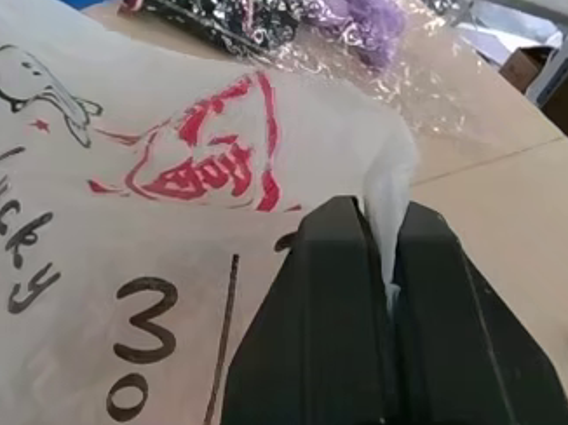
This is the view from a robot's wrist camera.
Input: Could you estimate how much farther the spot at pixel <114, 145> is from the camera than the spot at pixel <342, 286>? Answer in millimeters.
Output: Around 57 mm
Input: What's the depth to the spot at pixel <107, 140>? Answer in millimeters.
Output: Around 132 mm
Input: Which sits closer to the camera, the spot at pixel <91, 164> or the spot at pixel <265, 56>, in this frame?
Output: The spot at pixel <91, 164>
